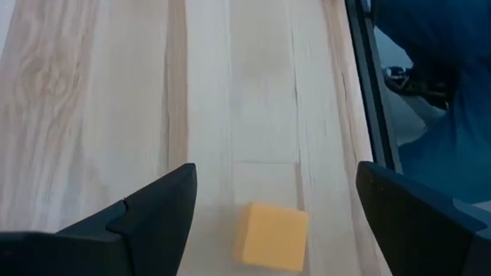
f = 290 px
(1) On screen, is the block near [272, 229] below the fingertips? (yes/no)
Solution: Yes.
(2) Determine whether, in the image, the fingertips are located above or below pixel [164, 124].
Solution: Below.
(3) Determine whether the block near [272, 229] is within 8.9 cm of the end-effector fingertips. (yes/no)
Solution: Yes.
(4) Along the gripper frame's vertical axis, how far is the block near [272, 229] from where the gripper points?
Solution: Down by 4.0 cm.
